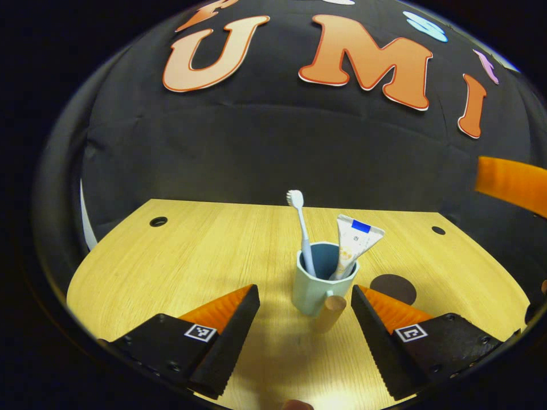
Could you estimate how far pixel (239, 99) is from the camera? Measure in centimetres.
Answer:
Approximately 42.8 cm
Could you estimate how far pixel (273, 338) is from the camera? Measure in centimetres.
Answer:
Approximately 20.3 cm
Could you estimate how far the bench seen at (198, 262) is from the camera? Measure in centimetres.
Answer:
Approximately 36.7 cm
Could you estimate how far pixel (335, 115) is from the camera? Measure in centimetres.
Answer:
Approximately 44.2 cm
